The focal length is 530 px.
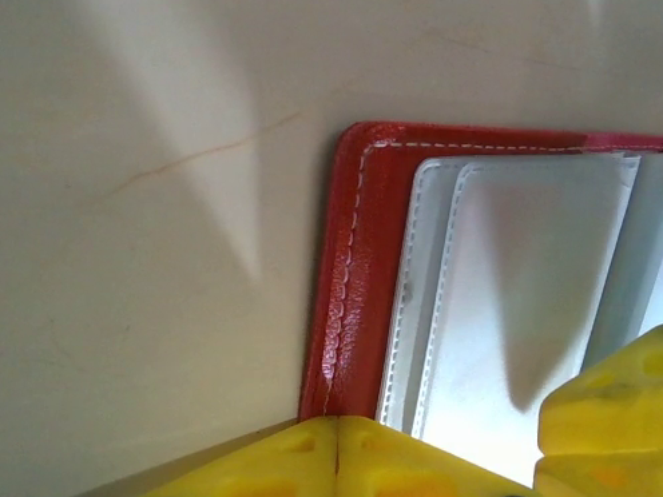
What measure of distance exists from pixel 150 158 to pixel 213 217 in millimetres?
11

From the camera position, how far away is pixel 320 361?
86 mm

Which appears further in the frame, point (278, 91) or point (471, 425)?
point (471, 425)

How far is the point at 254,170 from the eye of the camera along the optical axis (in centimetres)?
7.1

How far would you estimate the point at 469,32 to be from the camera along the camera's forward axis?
0.09 meters

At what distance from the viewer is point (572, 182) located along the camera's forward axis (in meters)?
0.11

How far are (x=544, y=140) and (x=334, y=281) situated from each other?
0.05 meters

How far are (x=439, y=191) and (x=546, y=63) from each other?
3.8cm

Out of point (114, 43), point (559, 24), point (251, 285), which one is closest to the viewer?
point (114, 43)

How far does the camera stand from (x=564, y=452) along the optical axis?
0.12 meters

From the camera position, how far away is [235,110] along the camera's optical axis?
67mm

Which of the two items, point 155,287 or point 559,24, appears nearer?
point 155,287

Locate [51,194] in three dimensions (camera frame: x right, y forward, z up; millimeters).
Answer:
(-31, 57, 6)

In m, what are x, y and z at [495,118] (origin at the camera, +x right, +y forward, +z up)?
(0.030, 0.096, 0.024)

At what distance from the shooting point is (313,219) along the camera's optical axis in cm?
7.9

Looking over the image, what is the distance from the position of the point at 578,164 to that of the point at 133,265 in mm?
88

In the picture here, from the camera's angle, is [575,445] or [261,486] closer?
[261,486]

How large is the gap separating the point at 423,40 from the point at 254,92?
0.03 metres

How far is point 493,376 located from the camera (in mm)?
116

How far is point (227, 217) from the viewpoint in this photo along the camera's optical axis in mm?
71

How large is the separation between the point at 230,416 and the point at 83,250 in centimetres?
3.6

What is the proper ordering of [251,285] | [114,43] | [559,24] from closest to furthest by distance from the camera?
[114,43], [251,285], [559,24]

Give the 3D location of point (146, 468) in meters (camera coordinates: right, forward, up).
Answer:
(-0.027, 0.076, -0.032)
